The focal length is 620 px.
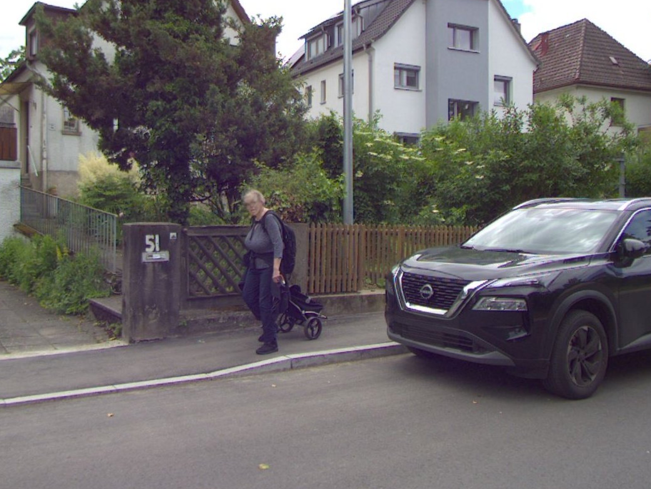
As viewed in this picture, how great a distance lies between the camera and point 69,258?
29.4ft

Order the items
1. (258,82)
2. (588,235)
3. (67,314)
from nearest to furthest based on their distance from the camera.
(67,314) → (588,235) → (258,82)

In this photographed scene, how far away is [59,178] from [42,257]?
24.1ft

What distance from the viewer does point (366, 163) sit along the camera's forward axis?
1108 centimetres

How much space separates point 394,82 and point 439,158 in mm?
15993

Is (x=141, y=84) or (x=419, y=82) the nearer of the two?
(x=141, y=84)

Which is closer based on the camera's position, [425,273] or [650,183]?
[425,273]

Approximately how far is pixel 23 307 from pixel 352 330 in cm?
479

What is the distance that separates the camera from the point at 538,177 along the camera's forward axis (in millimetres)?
11254

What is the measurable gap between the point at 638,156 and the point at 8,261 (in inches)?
1027

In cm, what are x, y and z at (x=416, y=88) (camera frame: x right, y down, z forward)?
(374, -636, 2684)

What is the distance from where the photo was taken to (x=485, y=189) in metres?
10.7

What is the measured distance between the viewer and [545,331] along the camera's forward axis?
5502 mm

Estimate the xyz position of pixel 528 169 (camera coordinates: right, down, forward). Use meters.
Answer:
(3.21, -1.18, 10.62)

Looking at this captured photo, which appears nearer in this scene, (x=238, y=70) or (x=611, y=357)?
(x=611, y=357)

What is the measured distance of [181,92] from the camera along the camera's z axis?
9160 millimetres

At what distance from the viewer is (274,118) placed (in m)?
10.8

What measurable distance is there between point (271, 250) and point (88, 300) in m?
2.97

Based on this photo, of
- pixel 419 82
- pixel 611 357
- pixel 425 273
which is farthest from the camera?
pixel 419 82

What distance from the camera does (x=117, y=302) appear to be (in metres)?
6.62

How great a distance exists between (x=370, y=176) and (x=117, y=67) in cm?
474

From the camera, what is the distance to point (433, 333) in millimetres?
5684

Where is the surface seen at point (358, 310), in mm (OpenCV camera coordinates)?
(412, 853, 8645)
